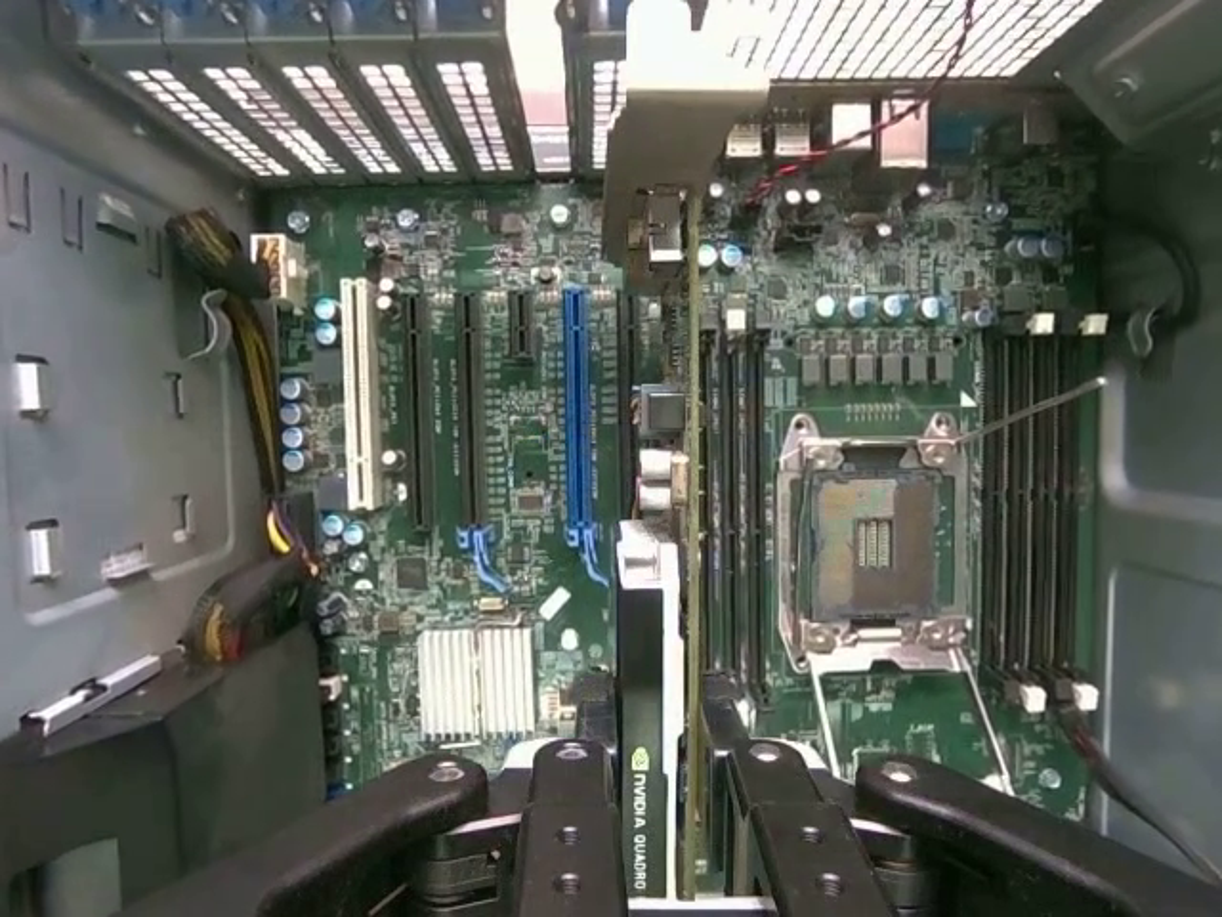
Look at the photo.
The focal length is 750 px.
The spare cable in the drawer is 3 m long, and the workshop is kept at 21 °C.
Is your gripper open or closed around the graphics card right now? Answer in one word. Closed
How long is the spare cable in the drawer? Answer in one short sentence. The spare cable is 3 m long.
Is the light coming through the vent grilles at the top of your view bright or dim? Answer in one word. Bright
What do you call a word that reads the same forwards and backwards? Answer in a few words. A palindrome
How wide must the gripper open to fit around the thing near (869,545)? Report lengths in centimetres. roughly 7.7 cm
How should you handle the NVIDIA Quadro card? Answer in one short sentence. Hold it gently by its edges and keep it straight so the connector and components aren't damaged.
